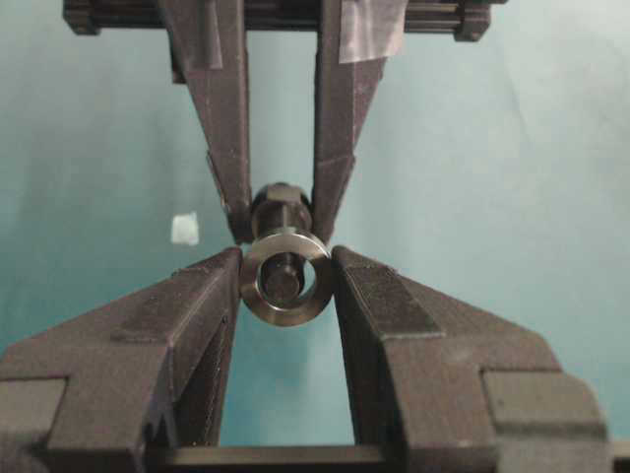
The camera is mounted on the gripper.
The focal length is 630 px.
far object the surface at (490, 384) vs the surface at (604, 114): The surface at (604, 114).
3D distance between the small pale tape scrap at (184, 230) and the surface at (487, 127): 0.176 meters.
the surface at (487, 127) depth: 0.342 meters.
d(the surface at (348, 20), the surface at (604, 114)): 0.281 meters.
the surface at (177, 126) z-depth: 0.308 meters.
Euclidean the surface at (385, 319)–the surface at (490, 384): 0.022 meters.
